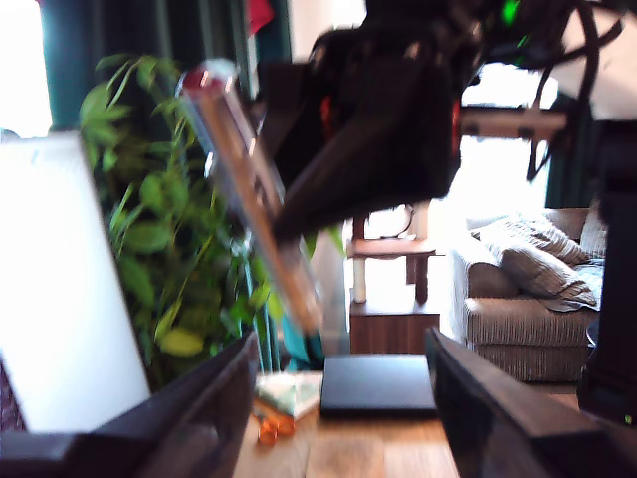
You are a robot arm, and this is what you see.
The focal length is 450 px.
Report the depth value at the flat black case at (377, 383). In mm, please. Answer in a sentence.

In this image, the depth of the flat black case at (377, 383) is roughly 737 millimeters.

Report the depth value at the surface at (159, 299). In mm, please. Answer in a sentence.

In this image, the depth of the surface at (159, 299) is roughly 623 millimeters.

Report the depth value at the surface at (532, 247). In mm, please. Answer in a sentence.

In this image, the depth of the surface at (532, 247) is roughly 2282 millimeters.

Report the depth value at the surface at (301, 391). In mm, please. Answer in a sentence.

In this image, the depth of the surface at (301, 391) is roughly 737 millimeters.

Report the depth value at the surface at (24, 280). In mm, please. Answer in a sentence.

In this image, the depth of the surface at (24, 280) is roughly 379 millimeters.

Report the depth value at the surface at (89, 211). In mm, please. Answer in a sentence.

In this image, the depth of the surface at (89, 211) is roughly 462 millimeters.

